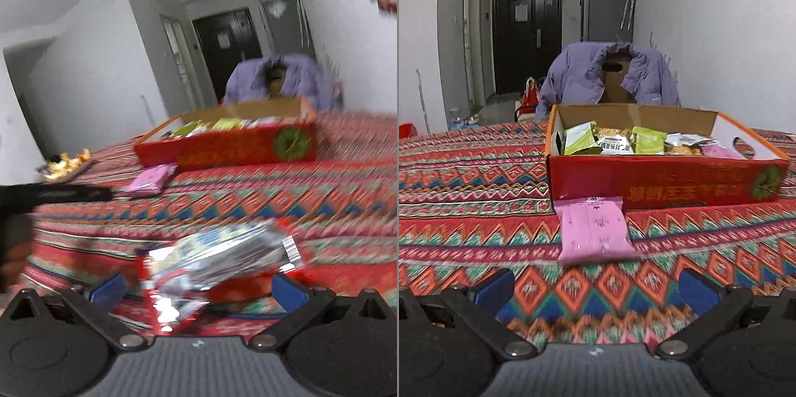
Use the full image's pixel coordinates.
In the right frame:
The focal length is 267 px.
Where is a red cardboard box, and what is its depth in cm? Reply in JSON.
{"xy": [671, 182], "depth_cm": 29.1}
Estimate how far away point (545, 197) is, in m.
0.325
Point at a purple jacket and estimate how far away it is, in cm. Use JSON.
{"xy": [583, 76], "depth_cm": 104.9}
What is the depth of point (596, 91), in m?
1.074
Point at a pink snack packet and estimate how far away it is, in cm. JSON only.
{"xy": [594, 230], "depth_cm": 24.8}
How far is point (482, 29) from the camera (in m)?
3.190
